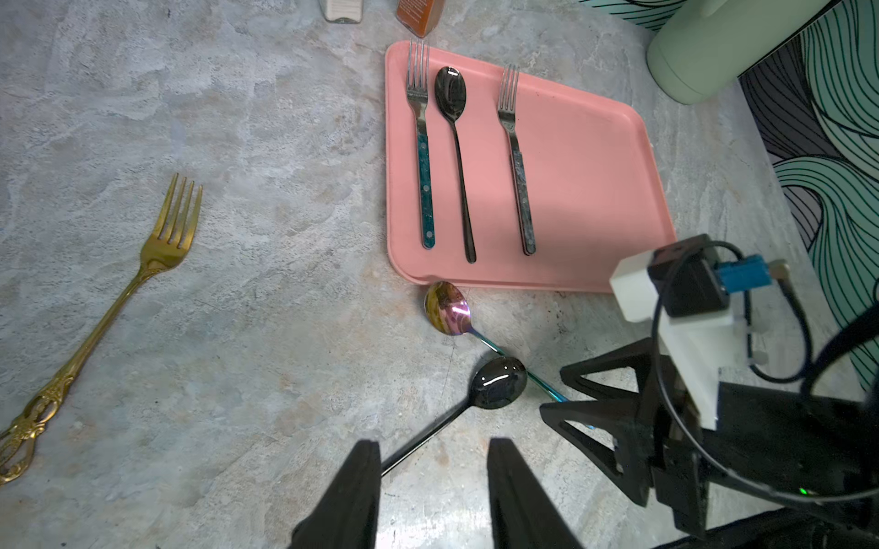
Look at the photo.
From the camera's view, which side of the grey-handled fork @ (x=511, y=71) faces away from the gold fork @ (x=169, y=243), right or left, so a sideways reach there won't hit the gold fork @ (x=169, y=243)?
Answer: Right.
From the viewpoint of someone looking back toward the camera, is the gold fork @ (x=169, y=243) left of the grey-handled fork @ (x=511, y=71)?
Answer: No.
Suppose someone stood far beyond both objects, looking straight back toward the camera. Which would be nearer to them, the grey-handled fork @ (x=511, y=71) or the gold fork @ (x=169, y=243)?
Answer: The grey-handled fork.
